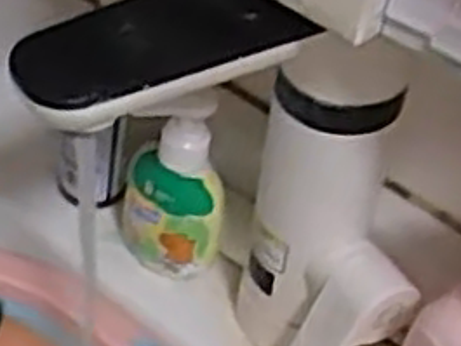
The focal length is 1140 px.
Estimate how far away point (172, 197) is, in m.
0.632
